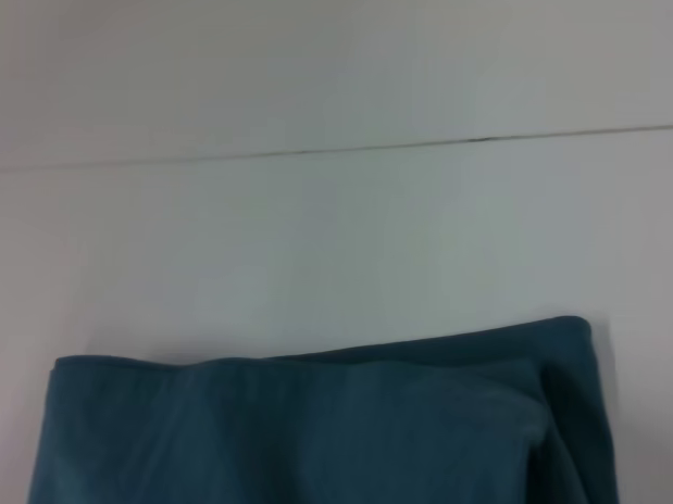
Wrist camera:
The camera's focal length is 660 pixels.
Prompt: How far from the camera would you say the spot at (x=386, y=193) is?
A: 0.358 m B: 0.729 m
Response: A

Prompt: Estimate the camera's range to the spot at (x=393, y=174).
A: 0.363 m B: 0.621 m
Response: A

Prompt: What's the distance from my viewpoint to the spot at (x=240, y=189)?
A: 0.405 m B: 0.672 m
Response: A

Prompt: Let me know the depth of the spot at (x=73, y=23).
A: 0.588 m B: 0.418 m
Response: A

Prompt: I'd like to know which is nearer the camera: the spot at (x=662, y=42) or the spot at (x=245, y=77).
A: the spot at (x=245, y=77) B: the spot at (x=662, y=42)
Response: B

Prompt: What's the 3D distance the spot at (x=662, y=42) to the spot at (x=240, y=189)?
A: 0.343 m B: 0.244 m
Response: B

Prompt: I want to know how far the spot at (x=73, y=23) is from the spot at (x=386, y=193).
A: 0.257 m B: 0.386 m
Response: B

